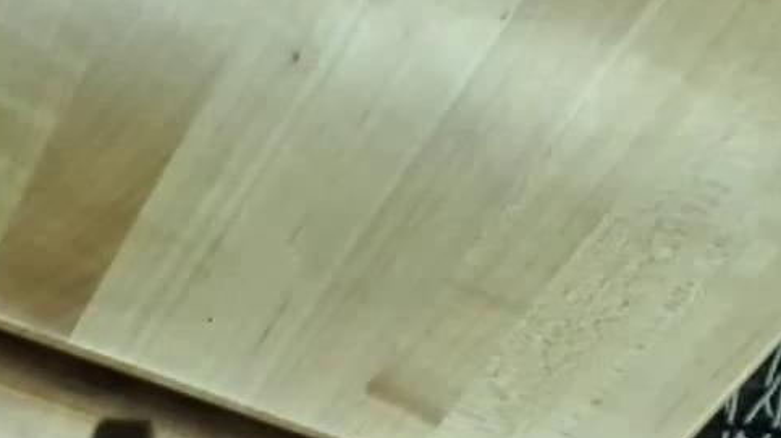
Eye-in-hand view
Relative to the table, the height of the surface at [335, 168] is 0 millimetres.
